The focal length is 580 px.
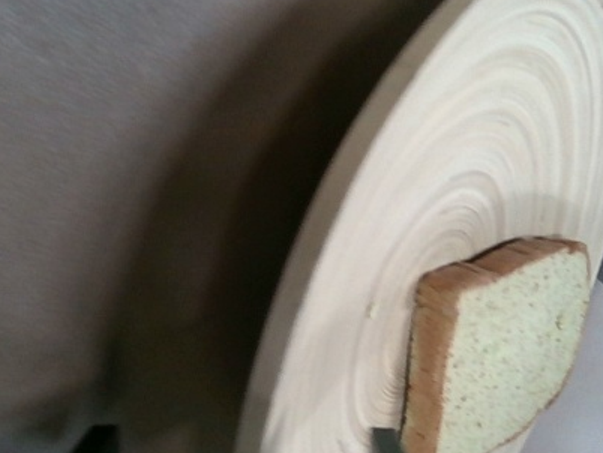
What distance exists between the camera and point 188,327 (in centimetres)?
16.4

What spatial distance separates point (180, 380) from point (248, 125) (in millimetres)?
76

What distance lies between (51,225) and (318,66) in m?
0.09

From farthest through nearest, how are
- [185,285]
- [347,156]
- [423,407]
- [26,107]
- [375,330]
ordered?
[423,407] → [375,330] → [185,285] → [347,156] → [26,107]

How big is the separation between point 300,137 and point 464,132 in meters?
0.08

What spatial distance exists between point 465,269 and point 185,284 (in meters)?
0.13

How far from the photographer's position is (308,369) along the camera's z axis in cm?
15.5

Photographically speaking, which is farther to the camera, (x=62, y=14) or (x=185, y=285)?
(x=185, y=285)

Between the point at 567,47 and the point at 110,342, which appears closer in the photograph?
the point at 110,342

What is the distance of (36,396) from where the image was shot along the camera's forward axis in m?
0.13

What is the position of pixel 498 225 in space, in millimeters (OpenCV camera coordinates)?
(93, 0, 280)

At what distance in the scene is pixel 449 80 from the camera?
190 mm

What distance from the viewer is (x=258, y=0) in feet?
0.50

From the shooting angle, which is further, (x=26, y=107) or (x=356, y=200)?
(x=356, y=200)

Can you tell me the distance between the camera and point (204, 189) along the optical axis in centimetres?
15.5

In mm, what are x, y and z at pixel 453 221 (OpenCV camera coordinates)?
(63, -2, 243)

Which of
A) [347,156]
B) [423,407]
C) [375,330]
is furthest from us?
[423,407]

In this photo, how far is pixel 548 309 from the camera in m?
0.30

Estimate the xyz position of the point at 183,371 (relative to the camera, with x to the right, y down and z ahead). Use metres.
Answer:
(-0.035, 0.043, 0.168)

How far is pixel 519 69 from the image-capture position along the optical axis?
0.23 metres

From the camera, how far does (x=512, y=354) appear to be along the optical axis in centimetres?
28.4

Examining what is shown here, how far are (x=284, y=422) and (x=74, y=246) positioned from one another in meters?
0.06

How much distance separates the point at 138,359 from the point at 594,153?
10.78 inches
